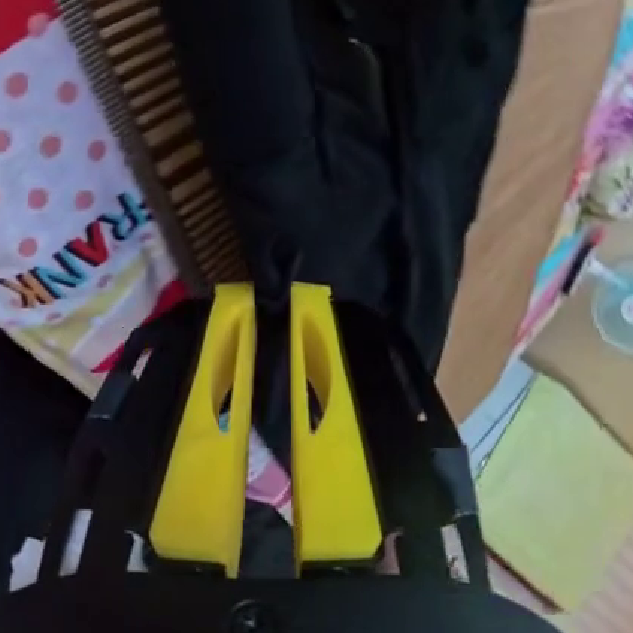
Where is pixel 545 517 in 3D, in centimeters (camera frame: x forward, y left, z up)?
(176.6, -112.4, -96.9)

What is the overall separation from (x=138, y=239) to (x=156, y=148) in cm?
4.8

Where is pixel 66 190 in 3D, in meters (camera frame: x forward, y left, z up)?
(0.154, 0.106, 0.054)

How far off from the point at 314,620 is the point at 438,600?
18mm

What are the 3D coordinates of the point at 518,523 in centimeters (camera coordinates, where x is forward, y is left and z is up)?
(177.0, -98.0, -98.2)

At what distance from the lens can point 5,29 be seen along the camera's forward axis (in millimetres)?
100

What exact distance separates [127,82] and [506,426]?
2.144 m

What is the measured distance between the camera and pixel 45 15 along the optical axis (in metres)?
0.108

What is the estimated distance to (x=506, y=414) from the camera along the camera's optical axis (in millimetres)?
1954

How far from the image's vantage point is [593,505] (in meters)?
1.755

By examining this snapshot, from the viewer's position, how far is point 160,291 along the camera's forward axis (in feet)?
0.740

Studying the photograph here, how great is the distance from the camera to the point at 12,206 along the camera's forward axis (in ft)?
0.459

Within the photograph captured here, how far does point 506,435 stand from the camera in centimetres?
191.7

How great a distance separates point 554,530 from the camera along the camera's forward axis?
1.738m

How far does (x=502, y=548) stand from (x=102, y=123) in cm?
221.3

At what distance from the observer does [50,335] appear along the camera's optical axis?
0.652 feet
